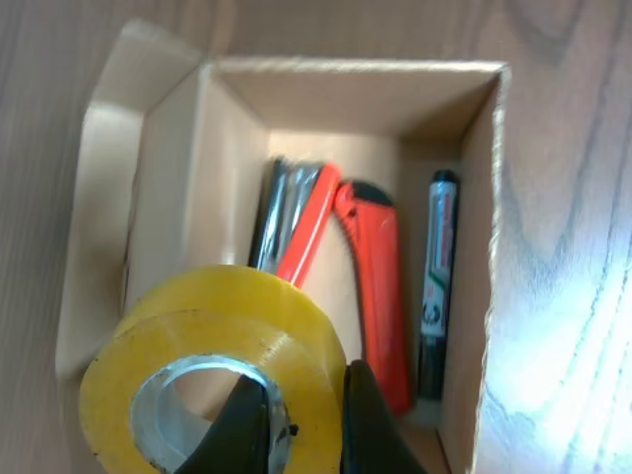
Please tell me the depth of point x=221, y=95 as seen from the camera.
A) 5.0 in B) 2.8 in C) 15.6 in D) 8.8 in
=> D
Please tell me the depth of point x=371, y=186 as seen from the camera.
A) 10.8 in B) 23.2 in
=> A
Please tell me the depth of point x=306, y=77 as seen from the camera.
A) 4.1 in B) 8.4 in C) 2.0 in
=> B
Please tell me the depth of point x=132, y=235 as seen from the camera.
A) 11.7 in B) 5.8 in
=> A
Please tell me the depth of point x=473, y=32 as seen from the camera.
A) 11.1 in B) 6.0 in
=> A
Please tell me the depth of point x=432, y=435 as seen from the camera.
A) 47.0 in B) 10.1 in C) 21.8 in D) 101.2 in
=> B
